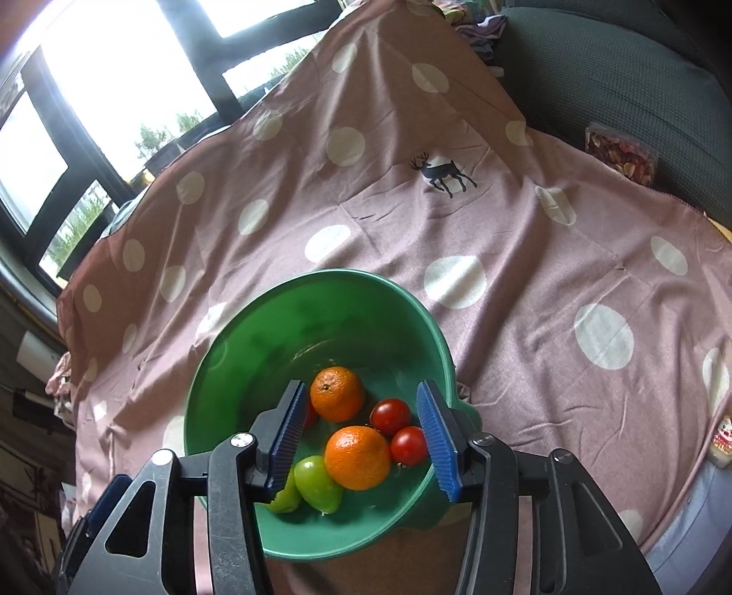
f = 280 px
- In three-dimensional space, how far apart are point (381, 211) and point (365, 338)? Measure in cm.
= 20.6
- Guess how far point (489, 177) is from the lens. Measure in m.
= 0.344
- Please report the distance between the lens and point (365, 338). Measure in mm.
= 250
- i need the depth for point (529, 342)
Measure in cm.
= 20.9
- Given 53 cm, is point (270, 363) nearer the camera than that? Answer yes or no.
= Yes
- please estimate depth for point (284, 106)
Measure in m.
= 0.416
